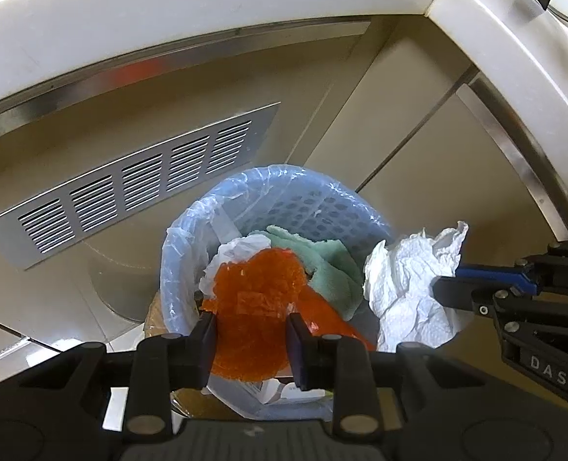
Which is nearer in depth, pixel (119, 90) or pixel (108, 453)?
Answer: pixel (108, 453)
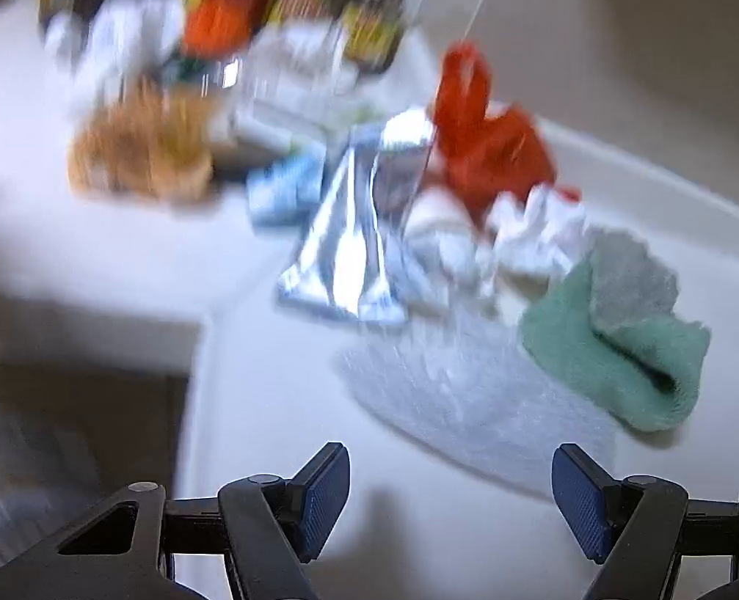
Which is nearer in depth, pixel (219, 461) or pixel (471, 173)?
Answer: pixel (219, 461)
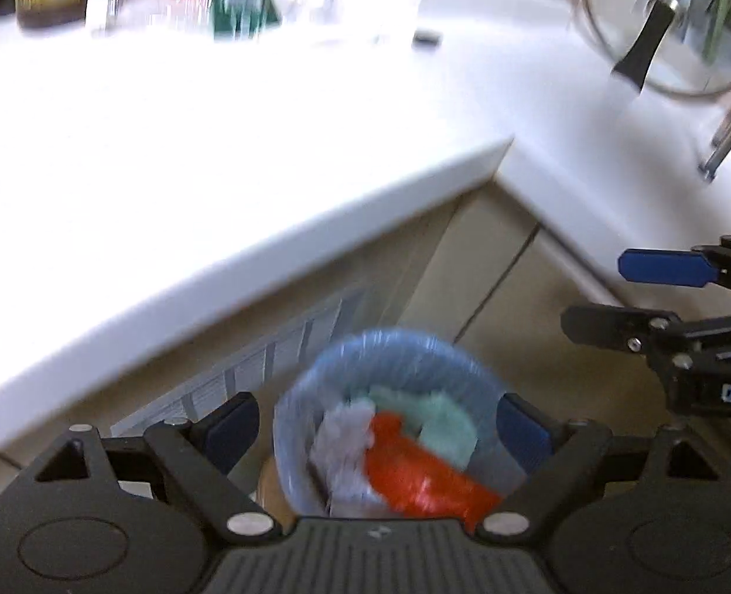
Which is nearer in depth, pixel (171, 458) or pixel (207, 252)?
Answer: pixel (171, 458)
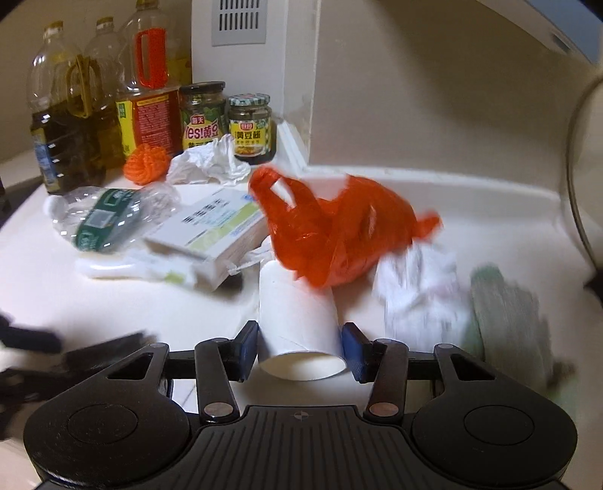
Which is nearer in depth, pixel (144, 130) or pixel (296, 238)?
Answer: pixel (296, 238)
